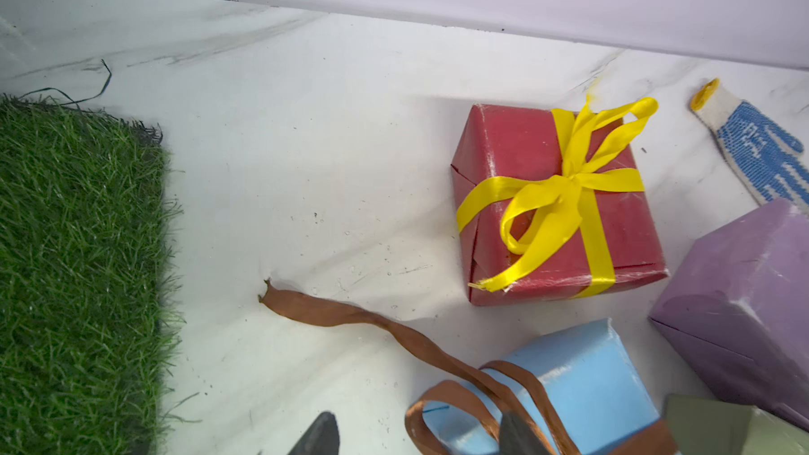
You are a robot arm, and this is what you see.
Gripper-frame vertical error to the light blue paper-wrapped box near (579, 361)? Down 4.8 cm
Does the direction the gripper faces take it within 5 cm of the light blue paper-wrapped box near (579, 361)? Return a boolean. False
